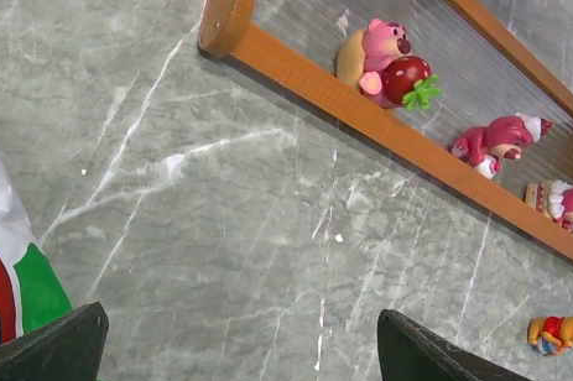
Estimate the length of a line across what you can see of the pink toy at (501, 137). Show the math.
Actual size ≈ 3.4 cm
Opposite edges: (491, 123), (516, 159)
Size in the image = √((516 - 491)² + (159 - 123)²) = 44 px
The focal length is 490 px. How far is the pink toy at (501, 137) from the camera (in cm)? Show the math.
Depth = focal length × actual size / size in the image = 490 × 3.4 / 44 = 37.9 cm
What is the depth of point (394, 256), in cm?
34.7
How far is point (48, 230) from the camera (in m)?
0.216
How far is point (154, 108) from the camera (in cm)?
25.4
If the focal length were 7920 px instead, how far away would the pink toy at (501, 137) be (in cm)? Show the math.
Depth = focal length × actual size / size in the image = 7920 × 3.4 / 44 = 612.0 cm
